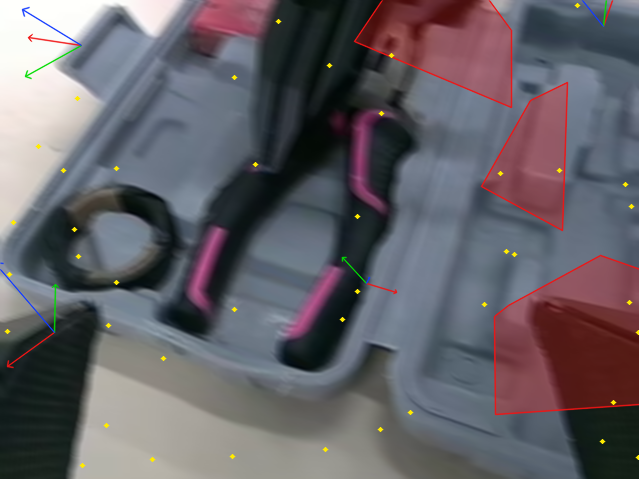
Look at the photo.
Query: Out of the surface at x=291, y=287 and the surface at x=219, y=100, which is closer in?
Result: The surface at x=291, y=287.
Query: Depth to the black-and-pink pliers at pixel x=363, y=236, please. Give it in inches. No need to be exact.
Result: 8 inches.
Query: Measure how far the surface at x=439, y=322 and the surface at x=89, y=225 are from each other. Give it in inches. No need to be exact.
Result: 5 inches.
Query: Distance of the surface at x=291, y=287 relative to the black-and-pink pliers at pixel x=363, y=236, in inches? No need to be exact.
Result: 1 inch.
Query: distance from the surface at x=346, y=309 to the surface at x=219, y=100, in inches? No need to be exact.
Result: 4 inches.
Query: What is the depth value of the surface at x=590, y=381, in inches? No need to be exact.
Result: 3 inches.
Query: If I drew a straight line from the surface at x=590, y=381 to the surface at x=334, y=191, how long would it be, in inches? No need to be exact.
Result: 6 inches.
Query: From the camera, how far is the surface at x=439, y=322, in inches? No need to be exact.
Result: 7 inches.
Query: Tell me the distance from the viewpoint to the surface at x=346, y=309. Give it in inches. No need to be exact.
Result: 7 inches.
